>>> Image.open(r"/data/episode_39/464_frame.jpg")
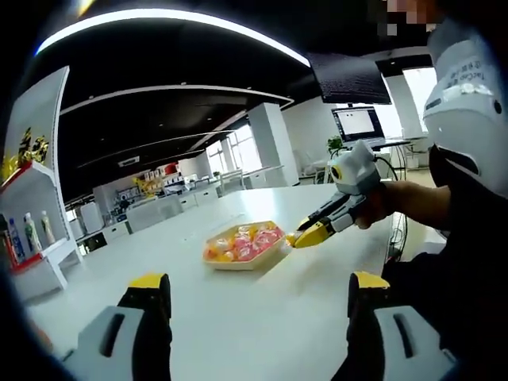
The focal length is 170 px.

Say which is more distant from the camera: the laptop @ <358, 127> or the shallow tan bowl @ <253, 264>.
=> laptop
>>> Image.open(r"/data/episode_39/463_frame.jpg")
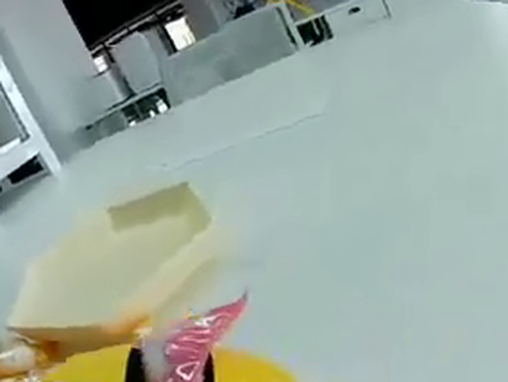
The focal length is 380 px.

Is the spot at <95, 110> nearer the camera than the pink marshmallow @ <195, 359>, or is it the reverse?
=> pink marshmallow @ <195, 359>
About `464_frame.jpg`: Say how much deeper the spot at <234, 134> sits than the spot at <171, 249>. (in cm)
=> 495.2
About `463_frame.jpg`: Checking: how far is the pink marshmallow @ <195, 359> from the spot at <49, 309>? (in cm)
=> 28.2
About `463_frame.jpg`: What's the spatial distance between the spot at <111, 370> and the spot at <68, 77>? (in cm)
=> 332.6
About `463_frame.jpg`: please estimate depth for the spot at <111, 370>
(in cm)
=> 8.4
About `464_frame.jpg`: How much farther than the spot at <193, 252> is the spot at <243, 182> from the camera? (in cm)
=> 267.3
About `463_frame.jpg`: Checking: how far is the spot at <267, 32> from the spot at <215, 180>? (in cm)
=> 79.3
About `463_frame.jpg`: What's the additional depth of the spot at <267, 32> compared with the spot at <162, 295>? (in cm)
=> 83.4
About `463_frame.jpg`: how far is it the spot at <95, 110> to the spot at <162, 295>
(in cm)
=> 318.9
